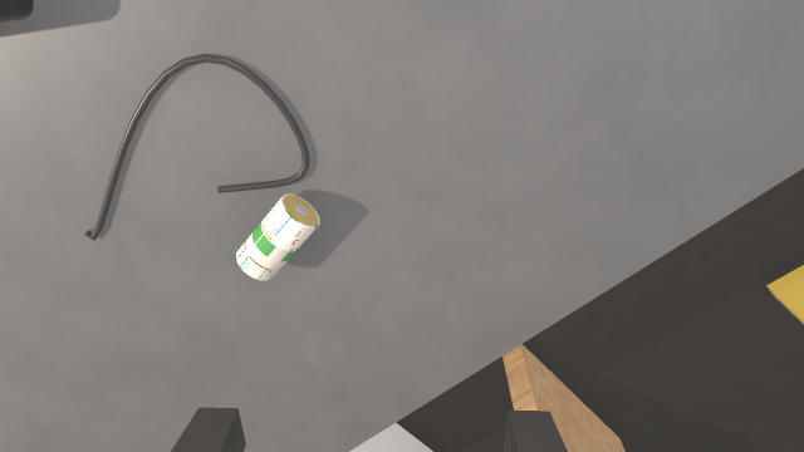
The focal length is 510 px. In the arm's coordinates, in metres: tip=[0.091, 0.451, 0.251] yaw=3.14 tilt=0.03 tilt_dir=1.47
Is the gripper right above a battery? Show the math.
Battery: at (278, 237)
Spot straight below the gripper: (401, 122)
Gap right in the picture ≈ -0.087 m
Gap up in the picture ≈ -0.072 m
Picture right, in the arm's axes = (cos(yaw), sin(yaw)) = (cos(3.14), sin(3.14)) = (-1.000, 0.002)
Picture up, in the arm's axes = (-sin(yaw), cos(yaw)) = (-0.002, -1.000)
Move = gap right × picture right + gap up × picture up = -0.087 × (-1.000, 0.002) + (-0.072) × (-0.002, -1.000) = (0.087, 0.072) m
Goal = tip + move = (0.091, 0.451) + (0.087, 0.072) = (0.178, 0.523) m
Distance to move = √(0.087² + 0.072²) = 0.113 m
Lined up (within 0.02 m)? 0.113 ≥ 0.02, so no
